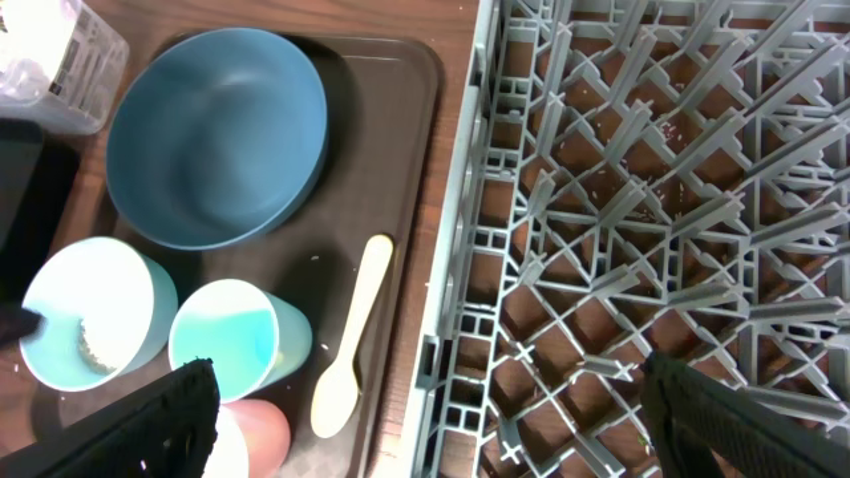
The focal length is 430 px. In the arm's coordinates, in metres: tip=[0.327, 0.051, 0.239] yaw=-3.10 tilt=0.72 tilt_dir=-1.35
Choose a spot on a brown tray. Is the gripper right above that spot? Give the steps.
Brown tray: at (379, 73)
Spot straight below the gripper: (470, 369)
Gap right in the picture ~ -0.078 m
Gap up in the picture ~ 0.264 m
Picture right, in the arm's axes = (cos(yaw), sin(yaw)) = (cos(-3.10), sin(-3.10)) = (-0.999, -0.042)
Picture up, in the arm's axes = (-sin(yaw), cos(yaw)) = (0.042, -0.999)
Move = gap right * picture right + gap up * picture up = -0.078 * (-0.999, -0.042) + 0.264 * (0.042, -0.999) = (0.089, -0.260) m
New position = tip + move = (0.327, 0.051) + (0.089, -0.260) = (0.416, -0.209) m
Length of the move = sqrt(0.089**2 + (-0.260)**2) = 0.275 m
Lined up (within 0.02 m)? 0.275 >= 0.02, so no
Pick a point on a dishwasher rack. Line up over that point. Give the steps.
Dishwasher rack: at (644, 223)
Spot straight below the gripper: (470, 369)
Gap right in the picture ~ 0.134 m
Gap up in the picture ~ 0.106 m
Picture right, in the arm's axes = (cos(yaw), sin(yaw)) = (cos(-3.10), sin(-3.10)) = (-0.999, -0.042)
Picture up, in the arm's axes = (-sin(yaw), cos(yaw)) = (0.042, -0.999)
Move = gap right * picture right + gap up * picture up = 0.134 * (-0.999, -0.042) + 0.106 * (0.042, -0.999) = (-0.129, -0.112) m
New position = tip + move = (0.327, 0.051) + (-0.129, -0.112) = (0.198, -0.061) m
Length of the move = sqrt((-0.129)**2 + (-0.112)**2) = 0.171 m
Lined up to begin with (within 0.02 m)? 0.171 >= 0.02, so no
